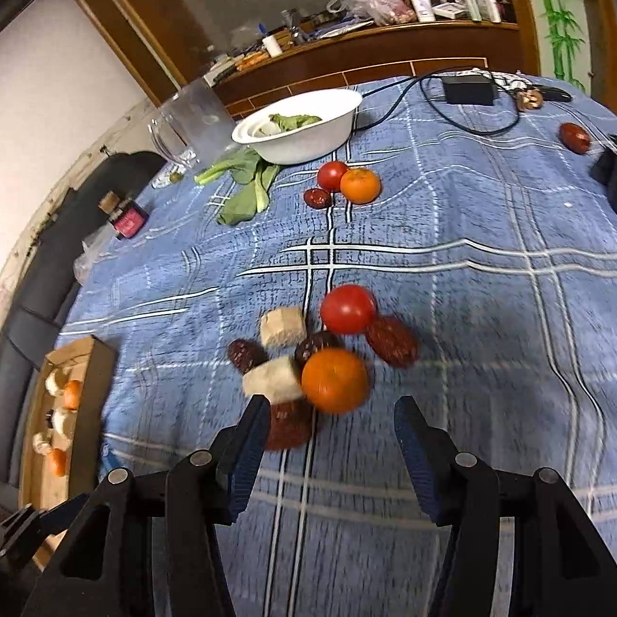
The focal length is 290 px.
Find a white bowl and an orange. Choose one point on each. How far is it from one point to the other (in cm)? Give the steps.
White bowl: pixel (315, 140), depth: about 25.5 cm
Orange: pixel (333, 380), depth: about 14.0 cm
Difference across the image: about 21.4 cm
Depth difference = 25.5 - 14.0 = 11.5 cm
Distance = sqrt(difference across the image^2 + depth difference^2) = sqrt(21.4^2 + 11.5^2) = 24.3 cm
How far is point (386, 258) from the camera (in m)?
0.194
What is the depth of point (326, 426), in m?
0.156
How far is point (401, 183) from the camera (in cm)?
21.3
